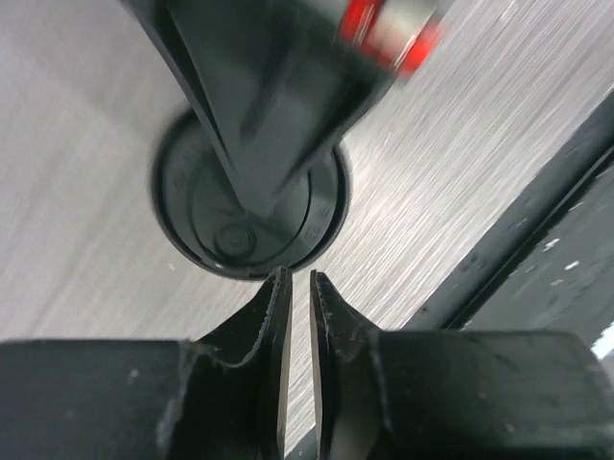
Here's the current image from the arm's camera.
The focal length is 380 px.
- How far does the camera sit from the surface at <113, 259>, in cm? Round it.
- 26 cm.
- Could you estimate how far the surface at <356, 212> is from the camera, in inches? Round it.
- 11 in.
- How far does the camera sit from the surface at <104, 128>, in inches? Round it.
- 9 in.
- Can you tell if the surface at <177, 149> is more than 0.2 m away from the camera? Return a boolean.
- False
